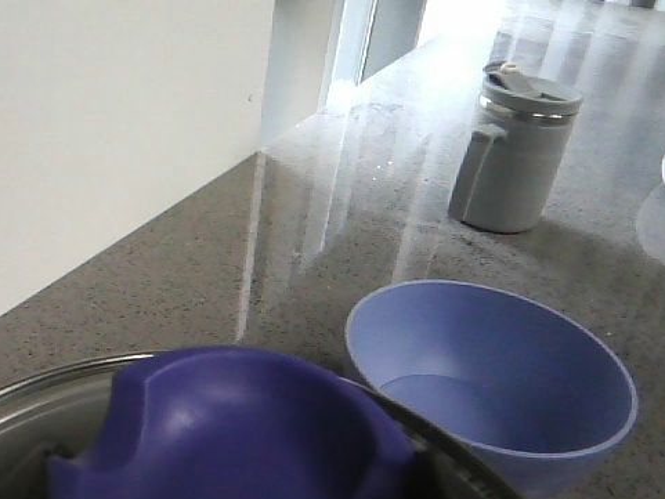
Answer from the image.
- the move from the grey metal mug at (x=516, y=145) to the dark-blue cupped knob at (x=227, y=484) in camera left/right, up/down, forward/back?
- Left: 23.8 cm, down: 16.6 cm and back: 47.1 cm.
- Keeping the dark-blue cupped knob where it is, which way must the lid be moved to reach it, right or left?
- Left.
- From the camera's point of view, does the dark-blue cupped knob need to move closer or farther to get to the lid?
- Farther.
- In the image, to move the lid to the dark-blue cupped knob, is the direction down or up?
- Down.
